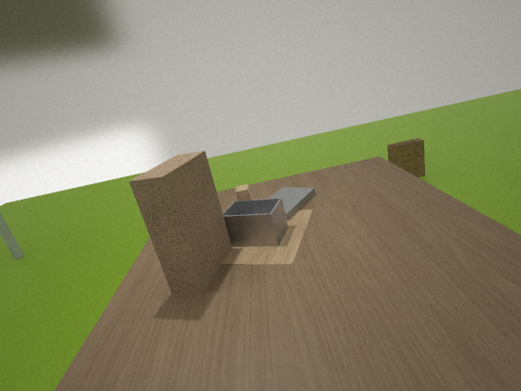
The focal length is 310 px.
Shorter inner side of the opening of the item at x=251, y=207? ~0.084 meters.
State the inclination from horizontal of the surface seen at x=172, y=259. ~90°.
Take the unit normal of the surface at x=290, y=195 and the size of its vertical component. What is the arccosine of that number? ~0°.
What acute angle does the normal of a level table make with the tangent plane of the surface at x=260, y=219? ~0°.
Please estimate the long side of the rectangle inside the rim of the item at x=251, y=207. ~0.128 meters.
